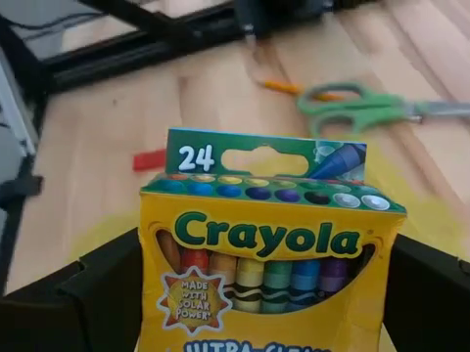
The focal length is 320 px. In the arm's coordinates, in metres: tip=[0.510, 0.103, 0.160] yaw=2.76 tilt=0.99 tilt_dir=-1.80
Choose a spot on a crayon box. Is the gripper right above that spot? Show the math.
Crayon box: pixel (271, 250)
Spot straight below the gripper: (260, 233)
Error right in the picture ~ 0.005 m
Error up in the picture ~ -0.013 m
Picture right, in the arm's axes = (cos(yaw), sin(yaw)) = (cos(2.76), sin(2.76)) = (-0.928, 0.372)
Picture up, in the arm's axes = (-sin(yaw), cos(yaw)) = (-0.372, -0.928)
Move = error right * picture right + error up * picture up = 0.005 * (-0.928, 0.372) + (-0.013) * (-0.372, -0.928) = (0.000, 0.014) m
Goal = tip + move = (0.510, 0.103) + (0.000, 0.014) = (0.510, 0.117) m
Distance to move = sqrt(0.000**2 + 0.014**2) = 0.014 m
Lined up (within 0.02 m)? 0.014 < 0.02, so yes
